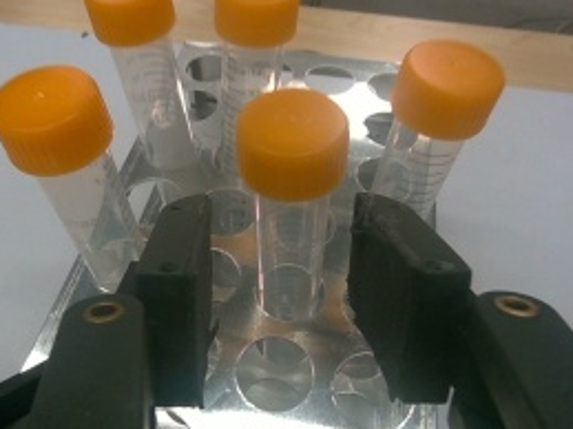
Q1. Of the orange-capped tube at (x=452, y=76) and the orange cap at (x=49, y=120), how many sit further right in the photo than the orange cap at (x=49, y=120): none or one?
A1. One.

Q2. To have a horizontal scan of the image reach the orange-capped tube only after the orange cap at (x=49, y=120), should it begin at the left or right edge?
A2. Left.

